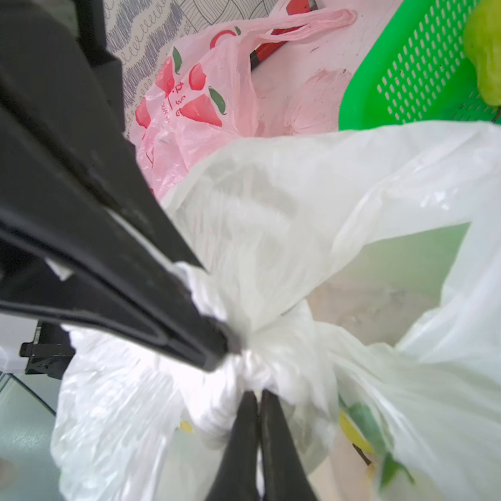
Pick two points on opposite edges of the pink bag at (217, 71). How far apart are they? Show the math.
Actual span ~ 14.6 cm
Endpoints: (180, 39), (256, 105)
Span in pixels = sqrt((256 - 180)**2 + (105 - 39)**2) = 101 px
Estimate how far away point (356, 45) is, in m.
0.38
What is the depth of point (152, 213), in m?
0.06
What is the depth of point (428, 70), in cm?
25.6
